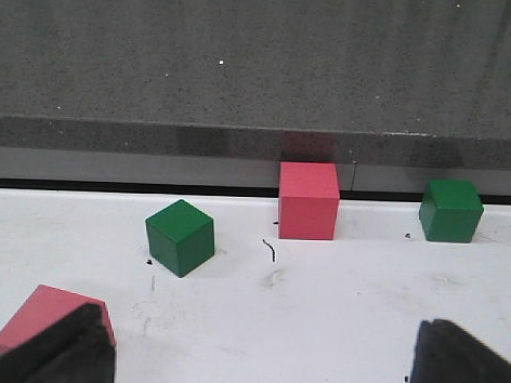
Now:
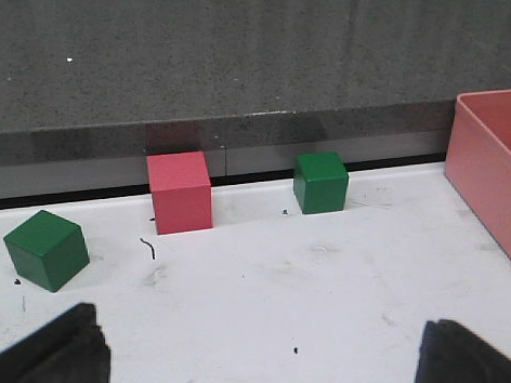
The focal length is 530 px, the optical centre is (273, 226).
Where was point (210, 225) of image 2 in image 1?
[331, 237]
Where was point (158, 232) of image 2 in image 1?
[280, 236]
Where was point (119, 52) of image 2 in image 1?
[267, 59]
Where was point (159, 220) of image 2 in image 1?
[283, 224]
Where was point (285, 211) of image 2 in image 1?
[408, 235]
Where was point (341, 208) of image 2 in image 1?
[469, 240]
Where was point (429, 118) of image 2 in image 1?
out of view
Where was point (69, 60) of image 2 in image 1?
[221, 62]
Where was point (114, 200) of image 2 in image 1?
[242, 199]
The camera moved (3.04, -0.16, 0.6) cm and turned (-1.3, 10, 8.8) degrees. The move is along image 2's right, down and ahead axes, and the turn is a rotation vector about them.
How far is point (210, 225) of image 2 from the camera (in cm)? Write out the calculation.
Same point in image 1: (331, 237)
Lens distortion: small
Corrected for the turn = (331, 237) rotated by (1.3, -10, -8.8) degrees = (239, 223)
Disparity in x = 239 - 210 = 29 px
Pixels from centre = 239 - 273 = -34 px
Depth = (focal length * move right - pixels from centre * move ahead) / disparity = (530 * 3.04 - (-34) * 0.6) / 29 = (1611.2 - (-20.4)) / 29 = 1631.6 / 29 = 56.3 cm
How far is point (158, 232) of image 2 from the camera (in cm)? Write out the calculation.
Same point in image 1: (280, 236)
Lens distortion: small
Corrected for the turn = (280, 236) rotated by (1.3, -10, -8.8) degrees = (188, 230)
Disparity in x = 188 - 158 = 30 px
Pixels from centre = 188 - 273 = -85 px
Depth = (focal length * move right - pixels from centre * move ahead) / disparity = (530 * 3.04 - (-85) * 0.6) / 30 = (1611.2 - (-51)) / 30 = 1662.2 / 30 = 55.4 cm
